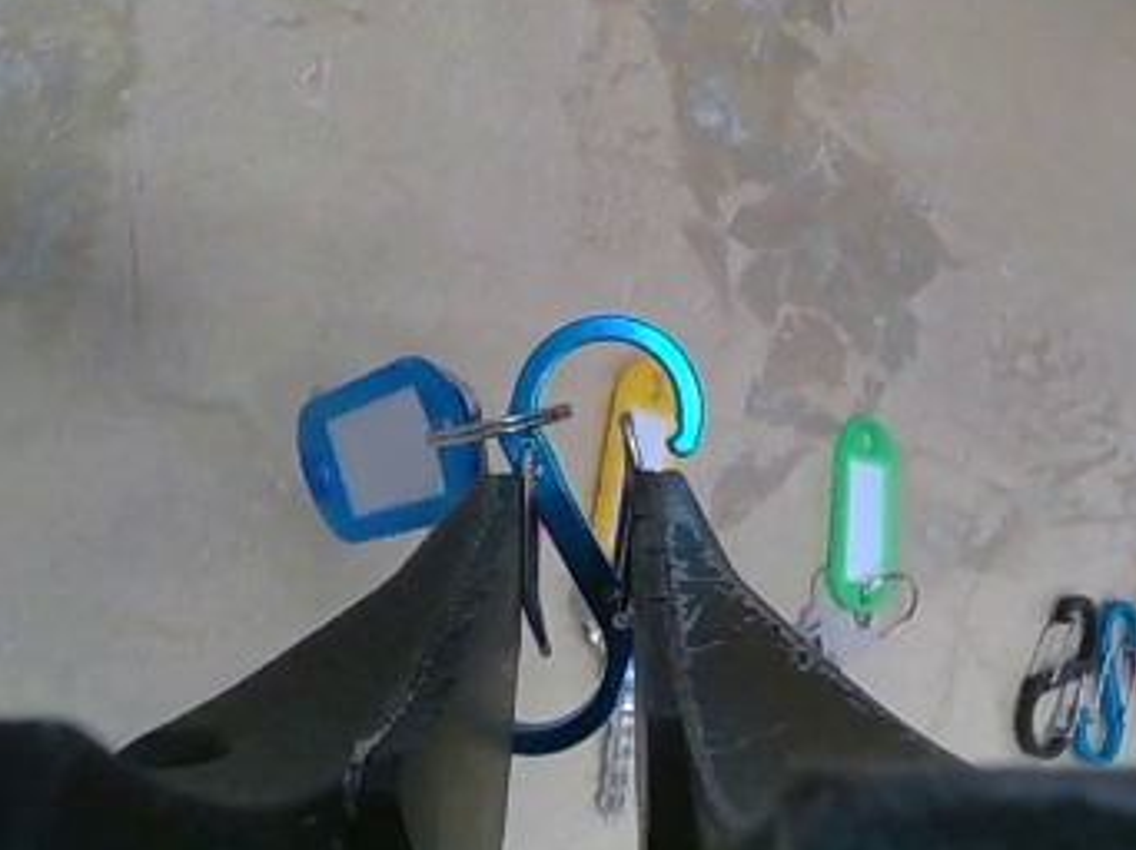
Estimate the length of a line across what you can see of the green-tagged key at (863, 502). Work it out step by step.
Real size: about 5.0 cm
Edge pixels: (863, 420), (863, 619)
Size in pixels = 619 - 420 = 199 px
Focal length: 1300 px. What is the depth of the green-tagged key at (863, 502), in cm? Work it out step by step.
Distance from the camera = focal length * real size / size in pixels = 1300 * 5.0 / 199 = 32.7 cm
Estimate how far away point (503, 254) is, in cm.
26.6
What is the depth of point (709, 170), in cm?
30.7
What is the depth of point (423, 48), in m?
0.258
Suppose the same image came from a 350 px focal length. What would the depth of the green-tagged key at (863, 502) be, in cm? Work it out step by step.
Distance from the camera = focal length * real size / size in pixels = 350 * 5.0 / 199 = 8.8 cm
